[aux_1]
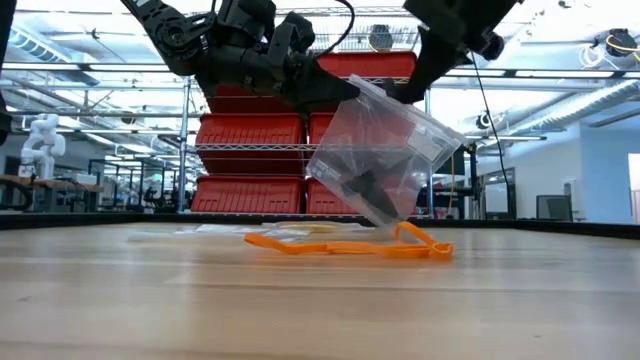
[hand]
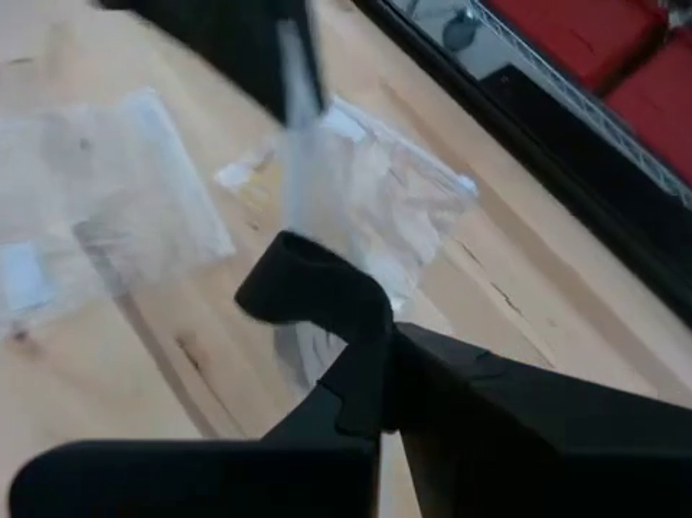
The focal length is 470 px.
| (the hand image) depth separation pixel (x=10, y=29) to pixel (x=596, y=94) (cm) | 80.5 |
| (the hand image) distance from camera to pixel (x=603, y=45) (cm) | 112.1 |
